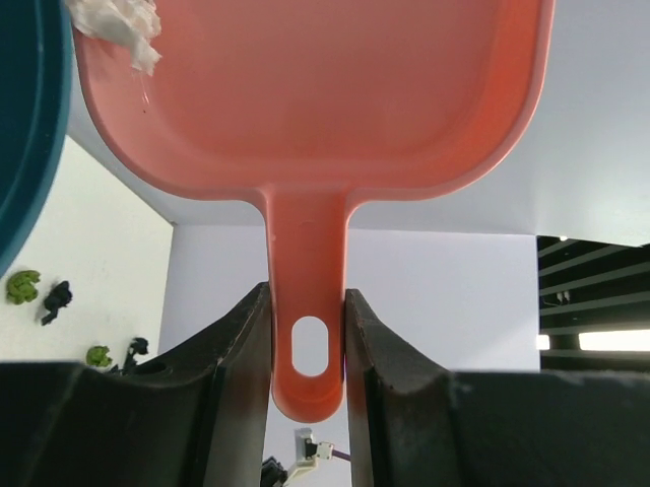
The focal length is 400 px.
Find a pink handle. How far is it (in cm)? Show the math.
Pixel: (306, 220)
Edges: (300, 421), (307, 192)
Span in the image = √((307 - 300)² + (421 - 192)²) = 229 px
Physical span ≈ 8.1 cm
Distance = focal length · physical span / span in the image = 400 · 8.1 / 229 = 14.1 cm
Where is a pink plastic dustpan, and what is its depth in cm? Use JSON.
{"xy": [306, 111], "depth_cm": 13.9}
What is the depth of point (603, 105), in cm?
50.2
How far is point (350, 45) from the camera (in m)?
0.133
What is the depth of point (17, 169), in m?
0.150
